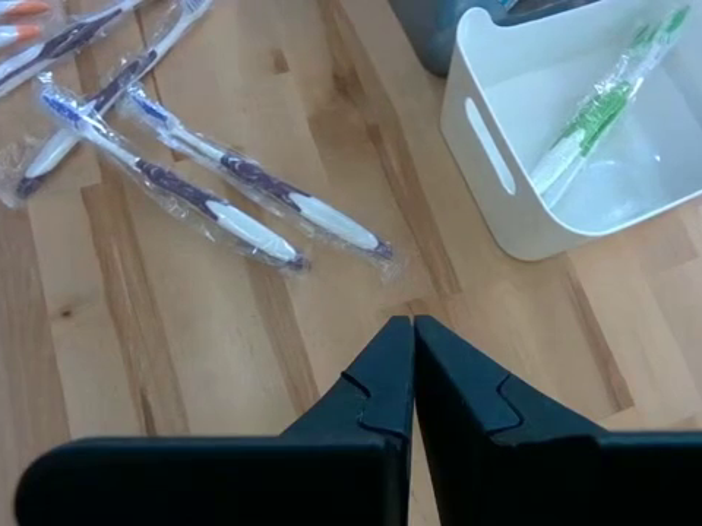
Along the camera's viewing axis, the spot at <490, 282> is 291mm out.
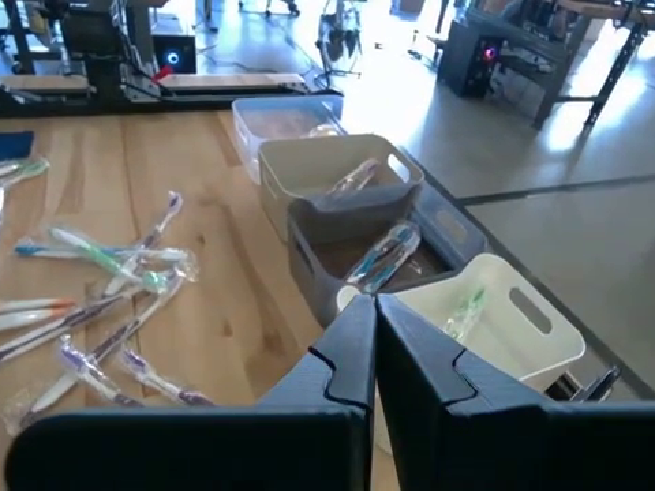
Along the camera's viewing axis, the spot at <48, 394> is 368mm out.
